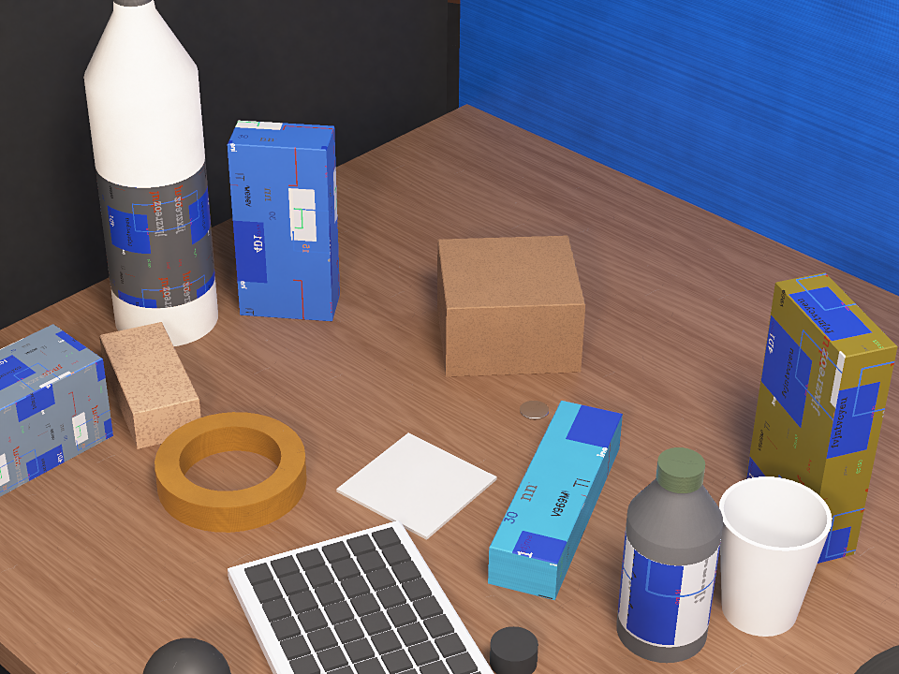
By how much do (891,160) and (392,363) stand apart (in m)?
0.460

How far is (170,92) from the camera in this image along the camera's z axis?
4.181ft

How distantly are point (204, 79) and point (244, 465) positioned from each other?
1.427 feet

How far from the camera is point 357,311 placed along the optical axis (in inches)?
57.00

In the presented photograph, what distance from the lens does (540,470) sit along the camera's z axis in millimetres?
1219

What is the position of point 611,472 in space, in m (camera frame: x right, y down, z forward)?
(0.124, 0.104, 1.274)

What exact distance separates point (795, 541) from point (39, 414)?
0.556 meters

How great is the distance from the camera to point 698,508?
105.5cm

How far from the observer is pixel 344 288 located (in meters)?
1.476

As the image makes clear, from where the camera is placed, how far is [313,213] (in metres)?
1.373

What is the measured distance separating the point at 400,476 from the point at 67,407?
256 mm

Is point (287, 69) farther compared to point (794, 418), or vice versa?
point (287, 69)

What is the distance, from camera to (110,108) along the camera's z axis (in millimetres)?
1275

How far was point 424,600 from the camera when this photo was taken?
3.722 feet

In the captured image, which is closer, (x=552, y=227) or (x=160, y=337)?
(x=160, y=337)

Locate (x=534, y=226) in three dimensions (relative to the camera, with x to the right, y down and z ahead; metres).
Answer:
(0.080, -0.104, 1.567)

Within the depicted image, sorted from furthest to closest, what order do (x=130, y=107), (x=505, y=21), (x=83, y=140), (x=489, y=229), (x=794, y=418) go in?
(x=505, y=21) > (x=489, y=229) > (x=83, y=140) > (x=130, y=107) > (x=794, y=418)

